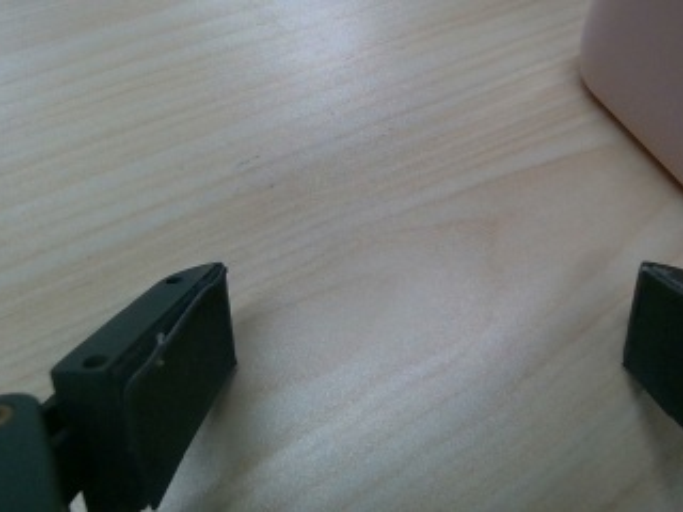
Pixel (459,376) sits 9.8 cm from the camera.
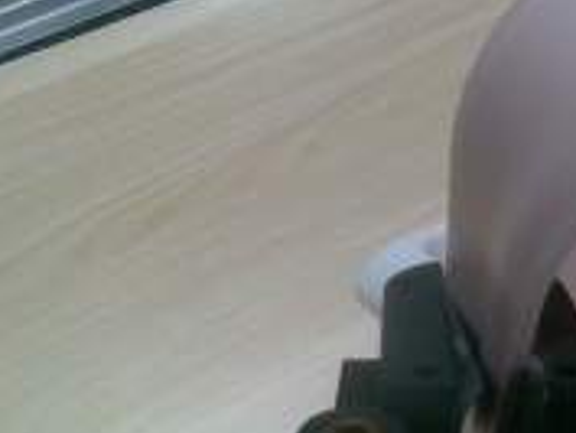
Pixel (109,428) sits 31.1 cm from the camera.
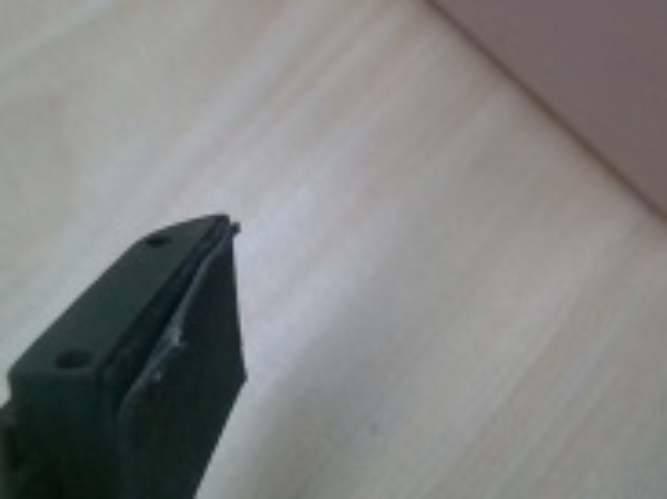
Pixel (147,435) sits 7.6 cm from the camera.
